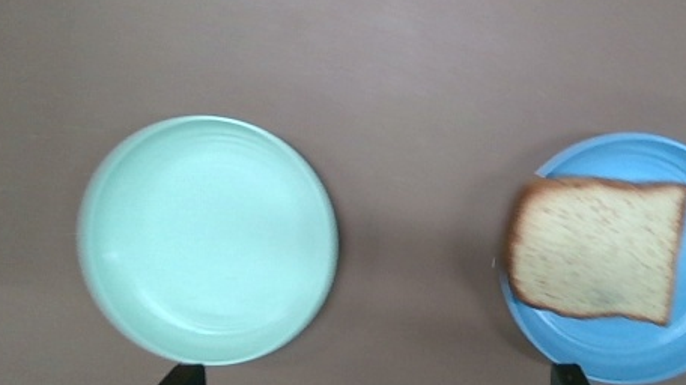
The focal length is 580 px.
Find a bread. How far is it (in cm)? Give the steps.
Position in the image: (601, 247)
Edges: (504, 239), (678, 255)
Size in pixels = sqrt((678 - 504)^2 + (255 - 239)^2) = 175 px
True size: about 12.9 cm
Depth = focal length * true size / size in pixels = 580 * 12.9 / 175 = 42.8 cm
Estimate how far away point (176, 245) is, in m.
0.477
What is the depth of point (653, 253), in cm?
43.5
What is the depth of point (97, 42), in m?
0.473
